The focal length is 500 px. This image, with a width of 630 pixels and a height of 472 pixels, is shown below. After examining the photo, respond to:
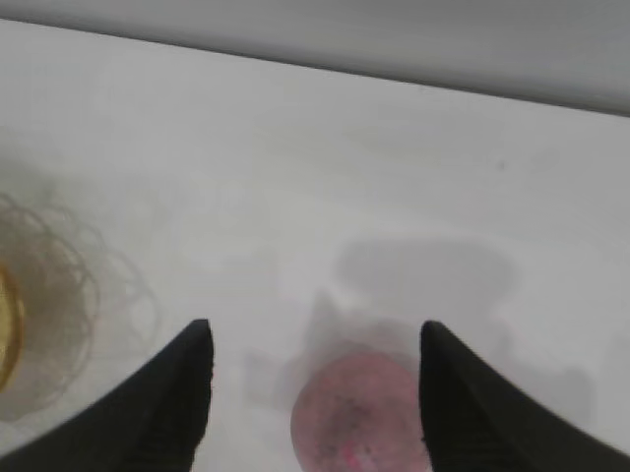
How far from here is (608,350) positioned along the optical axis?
9.67 inches

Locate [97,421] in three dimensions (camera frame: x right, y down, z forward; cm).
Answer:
(-3.4, 3.0, 7.8)

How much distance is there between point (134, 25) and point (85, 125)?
0.288 ft

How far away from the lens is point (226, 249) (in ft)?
0.98

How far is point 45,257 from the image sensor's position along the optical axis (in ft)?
1.07

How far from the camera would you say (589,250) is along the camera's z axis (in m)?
0.26

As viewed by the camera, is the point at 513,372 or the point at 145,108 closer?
the point at 513,372

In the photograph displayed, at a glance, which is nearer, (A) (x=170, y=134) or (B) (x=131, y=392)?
(B) (x=131, y=392)

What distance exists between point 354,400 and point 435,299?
0.08m

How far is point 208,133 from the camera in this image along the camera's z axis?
0.32m

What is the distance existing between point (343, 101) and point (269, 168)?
60 mm

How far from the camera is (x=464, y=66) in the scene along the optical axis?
0.31 m

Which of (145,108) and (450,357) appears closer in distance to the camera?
(450,357)

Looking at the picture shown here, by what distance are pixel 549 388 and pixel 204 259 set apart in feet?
0.65

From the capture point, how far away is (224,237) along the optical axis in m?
0.30

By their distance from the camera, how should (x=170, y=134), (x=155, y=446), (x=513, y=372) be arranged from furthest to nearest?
(x=170, y=134), (x=513, y=372), (x=155, y=446)

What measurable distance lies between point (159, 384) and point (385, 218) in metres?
0.20

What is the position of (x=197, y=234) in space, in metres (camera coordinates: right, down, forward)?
(-0.073, 0.006, 0.305)

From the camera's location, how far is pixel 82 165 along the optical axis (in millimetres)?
335

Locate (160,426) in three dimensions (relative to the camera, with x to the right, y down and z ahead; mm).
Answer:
(-26, 34, 85)

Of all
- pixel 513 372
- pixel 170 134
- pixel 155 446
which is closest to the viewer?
pixel 155 446

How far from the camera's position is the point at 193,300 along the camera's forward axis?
0.30m

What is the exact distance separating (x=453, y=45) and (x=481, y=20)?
25 mm
